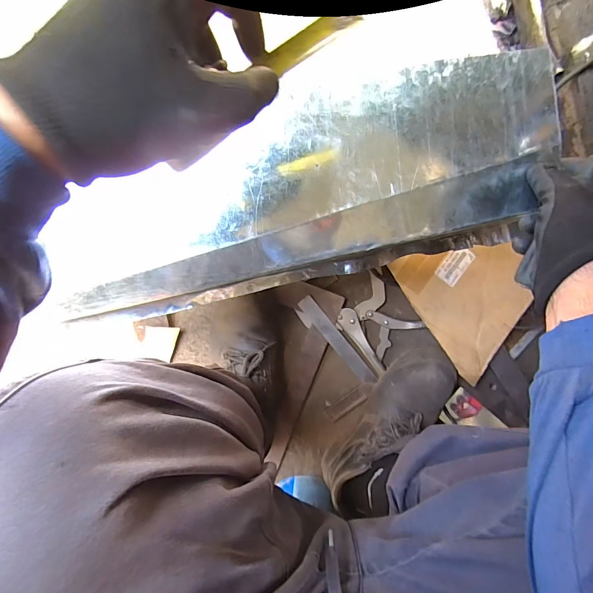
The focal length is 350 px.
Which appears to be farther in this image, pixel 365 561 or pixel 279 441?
pixel 279 441

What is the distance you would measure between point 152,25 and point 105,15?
18 mm

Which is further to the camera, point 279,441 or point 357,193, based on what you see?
point 279,441

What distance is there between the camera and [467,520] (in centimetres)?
31.7

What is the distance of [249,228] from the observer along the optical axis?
1.190 feet

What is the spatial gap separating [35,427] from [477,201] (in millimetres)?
381

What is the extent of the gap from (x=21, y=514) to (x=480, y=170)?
399mm

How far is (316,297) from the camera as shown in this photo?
603 millimetres

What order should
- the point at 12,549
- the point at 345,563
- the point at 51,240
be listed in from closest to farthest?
the point at 12,549, the point at 345,563, the point at 51,240

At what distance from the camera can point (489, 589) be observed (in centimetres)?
27.2

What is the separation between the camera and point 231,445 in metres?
0.237

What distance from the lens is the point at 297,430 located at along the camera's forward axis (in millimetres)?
658

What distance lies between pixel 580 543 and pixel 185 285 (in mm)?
370

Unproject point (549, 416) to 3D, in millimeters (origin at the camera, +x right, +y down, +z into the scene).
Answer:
(179, 85, 251)

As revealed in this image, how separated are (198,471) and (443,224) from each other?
314mm

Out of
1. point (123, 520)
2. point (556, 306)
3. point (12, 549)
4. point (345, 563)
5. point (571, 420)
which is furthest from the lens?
point (345, 563)

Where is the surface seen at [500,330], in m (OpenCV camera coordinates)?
(0.329, 0.054, 0.571)

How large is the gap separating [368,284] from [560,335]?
0.357 meters

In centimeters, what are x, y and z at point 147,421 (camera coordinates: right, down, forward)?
(-7.5, 6.3, 17.8)

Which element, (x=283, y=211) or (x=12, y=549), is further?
(x=283, y=211)

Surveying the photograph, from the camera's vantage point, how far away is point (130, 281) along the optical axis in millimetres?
380

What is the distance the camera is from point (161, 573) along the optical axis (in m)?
0.152

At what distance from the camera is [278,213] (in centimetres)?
36.0
